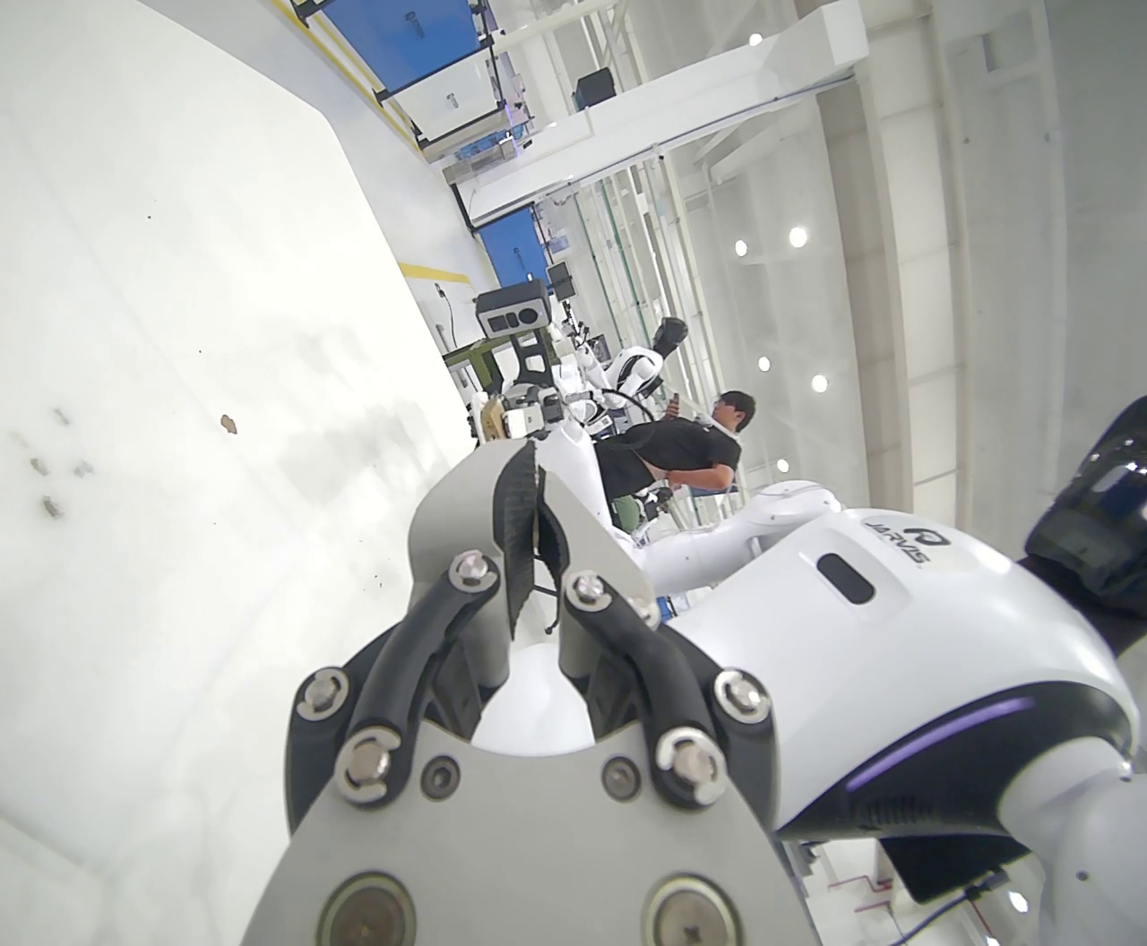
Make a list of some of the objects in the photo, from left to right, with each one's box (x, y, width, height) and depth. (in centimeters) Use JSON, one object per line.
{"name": "white humanoid robot", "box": [244, 422, 903, 524], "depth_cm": 39.4}
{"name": "gray electronic device", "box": [476, 280, 75, 58], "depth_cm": 39.0}

